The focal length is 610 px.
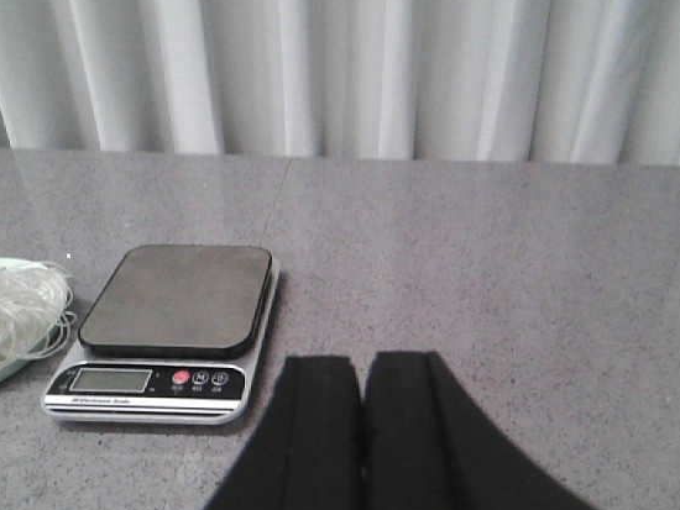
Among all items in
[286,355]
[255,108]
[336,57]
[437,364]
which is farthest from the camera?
[255,108]

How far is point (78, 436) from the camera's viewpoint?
1.455 feet

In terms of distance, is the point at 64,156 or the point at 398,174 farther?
the point at 64,156

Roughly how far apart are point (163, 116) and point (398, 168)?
34.1 centimetres

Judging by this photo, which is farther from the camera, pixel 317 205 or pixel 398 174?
pixel 398 174

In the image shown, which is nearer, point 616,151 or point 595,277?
point 595,277

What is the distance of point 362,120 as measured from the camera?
82.7cm

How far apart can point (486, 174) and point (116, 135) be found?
0.513 metres

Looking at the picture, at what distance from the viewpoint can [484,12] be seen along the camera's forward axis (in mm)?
736

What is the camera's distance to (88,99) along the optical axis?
2.800 ft

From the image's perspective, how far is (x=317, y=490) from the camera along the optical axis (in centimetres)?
7.5

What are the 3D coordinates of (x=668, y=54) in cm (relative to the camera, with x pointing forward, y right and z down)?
(75.3, 40.9, -25.0)

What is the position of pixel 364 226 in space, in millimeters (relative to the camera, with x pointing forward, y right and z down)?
(688, 27, -32)

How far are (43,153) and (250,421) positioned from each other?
1.956 feet

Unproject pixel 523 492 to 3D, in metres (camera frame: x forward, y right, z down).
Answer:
(0.073, 0.022, 0.028)

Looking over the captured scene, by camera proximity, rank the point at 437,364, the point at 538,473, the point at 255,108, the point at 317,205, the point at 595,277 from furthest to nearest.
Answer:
the point at 255,108 > the point at 317,205 > the point at 595,277 > the point at 437,364 > the point at 538,473

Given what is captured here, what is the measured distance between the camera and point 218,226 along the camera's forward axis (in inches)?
27.13

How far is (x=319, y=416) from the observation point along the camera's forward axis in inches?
3.55

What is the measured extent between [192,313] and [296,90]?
403mm

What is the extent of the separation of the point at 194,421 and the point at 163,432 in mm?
31

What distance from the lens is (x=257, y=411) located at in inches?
18.14

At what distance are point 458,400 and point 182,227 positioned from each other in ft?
2.055

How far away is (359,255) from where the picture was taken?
25.18 inches
